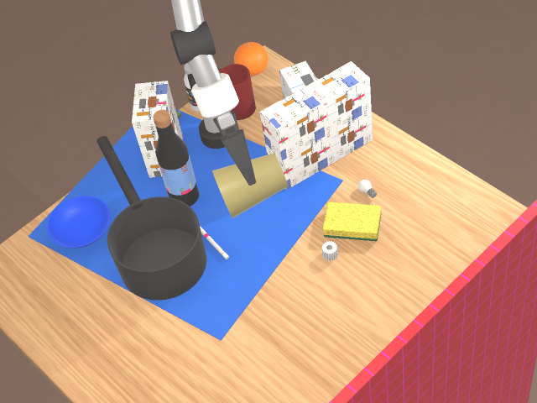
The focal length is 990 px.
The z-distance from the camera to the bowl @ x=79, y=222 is 1.9 m.
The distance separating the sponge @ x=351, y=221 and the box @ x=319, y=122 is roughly 0.2 m.
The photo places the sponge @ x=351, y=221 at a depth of 1.8 m.
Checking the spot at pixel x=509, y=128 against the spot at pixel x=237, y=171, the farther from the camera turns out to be the spot at pixel x=509, y=128.
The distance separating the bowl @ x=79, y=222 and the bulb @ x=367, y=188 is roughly 0.6 m.
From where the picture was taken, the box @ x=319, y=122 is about 1.9 m away.
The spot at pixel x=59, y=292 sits 1.9 m from the camera.
